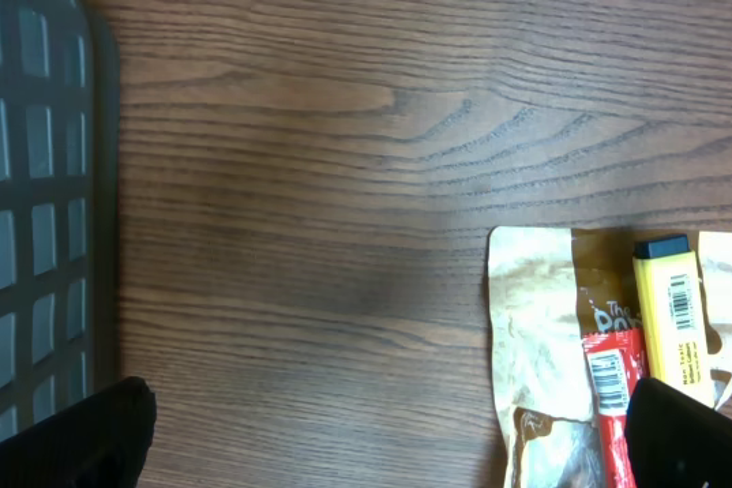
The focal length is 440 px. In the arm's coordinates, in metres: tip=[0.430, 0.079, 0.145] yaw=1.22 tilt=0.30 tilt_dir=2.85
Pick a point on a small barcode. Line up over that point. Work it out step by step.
Small barcode: pixel (679, 281)
Going straight down, the gripper lands at: (384, 263)
Error right in the picture ≈ 0.136 m
Error up in the picture ≈ 0.001 m
Picture right, in the arm's axes = (cos(yaw), sin(yaw)) = (cos(1.22), sin(1.22)) = (0.344, 0.939)
Picture up, in the arm's axes = (-sin(yaw), cos(yaw)) = (-0.939, 0.344)
Move = error right * picture right + error up * picture up = 0.136 * (0.344, 0.939) + 0.001 * (-0.939, 0.344) = (0.046, 0.128) m
New position = tip + move = (0.430, 0.079) + (0.046, 0.128) = (0.476, 0.207) m
Distance to move = sqrt(0.046^2 + 0.128^2) = 0.136 m
Lined up already (within 0.02 m)? 0.136 >= 0.02, so no
